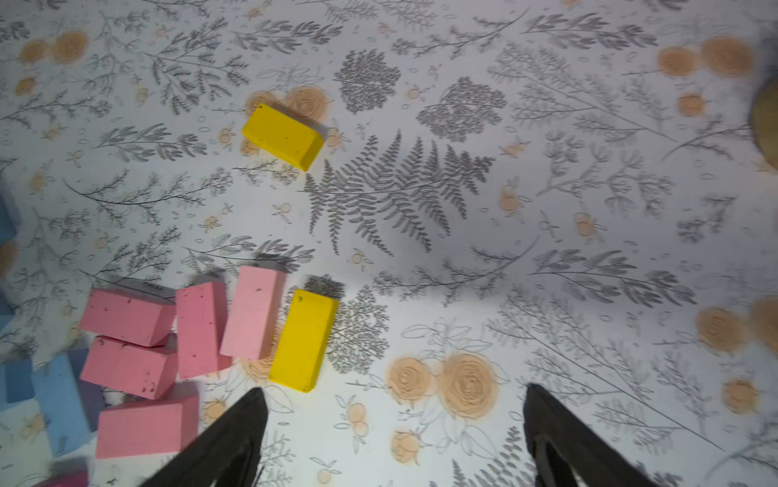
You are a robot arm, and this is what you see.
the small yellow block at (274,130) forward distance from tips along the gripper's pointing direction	18 cm
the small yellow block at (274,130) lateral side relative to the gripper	left
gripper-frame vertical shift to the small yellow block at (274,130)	7 cm up
